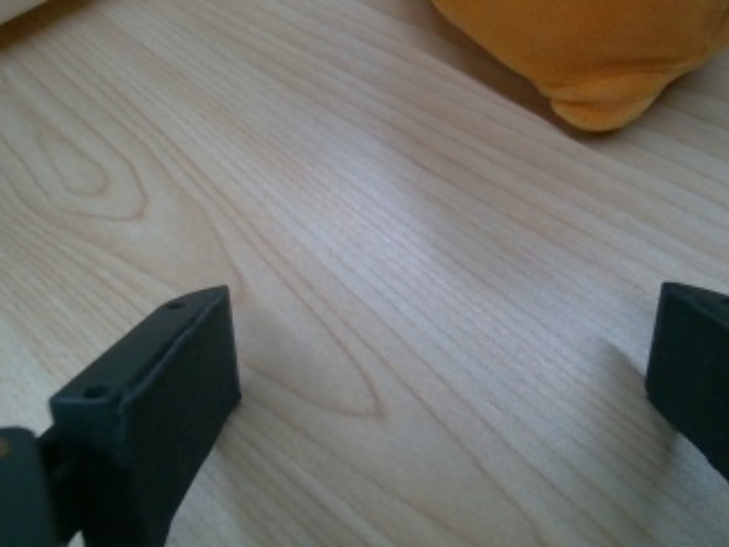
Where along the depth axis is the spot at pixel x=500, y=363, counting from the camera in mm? 102
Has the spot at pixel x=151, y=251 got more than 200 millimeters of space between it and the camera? No.
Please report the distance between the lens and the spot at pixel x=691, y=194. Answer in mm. 119
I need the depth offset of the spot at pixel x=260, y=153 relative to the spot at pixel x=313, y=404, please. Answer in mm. 33
